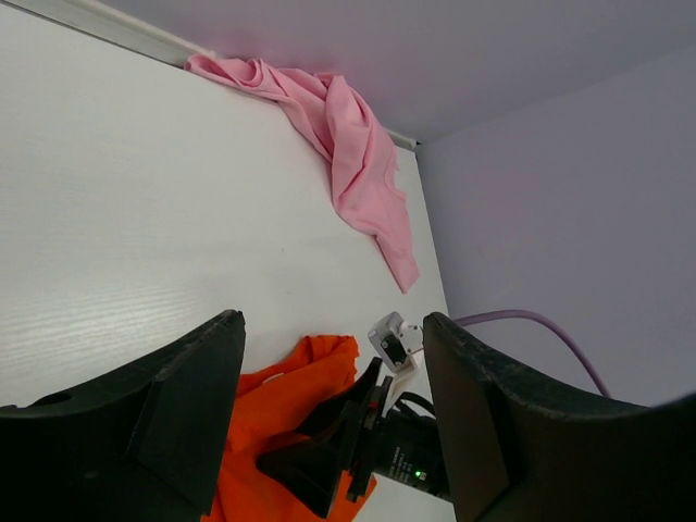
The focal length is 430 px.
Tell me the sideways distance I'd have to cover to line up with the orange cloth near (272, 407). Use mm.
69 mm left, roughly.
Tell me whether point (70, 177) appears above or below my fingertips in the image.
In the image, point (70, 177) is above the fingertips.
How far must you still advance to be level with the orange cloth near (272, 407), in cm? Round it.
Roughly 7 cm.
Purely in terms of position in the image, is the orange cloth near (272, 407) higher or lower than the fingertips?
In the image, the orange cloth near (272, 407) appears lower than the fingertips.
